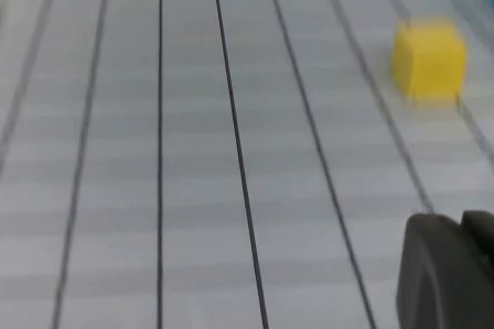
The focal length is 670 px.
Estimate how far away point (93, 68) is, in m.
0.530
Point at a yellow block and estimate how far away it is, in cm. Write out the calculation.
Position in the image: (428, 54)
Endpoints: (429, 20), (429, 105)
Apparent size = 105 - 20 = 85 px
Real size ≈ 6.1 cm
Distance = focal length * real size / apparent size = 670 * 6.1 / 85 = 48.1 cm
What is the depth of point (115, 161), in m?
0.436
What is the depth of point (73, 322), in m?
0.333
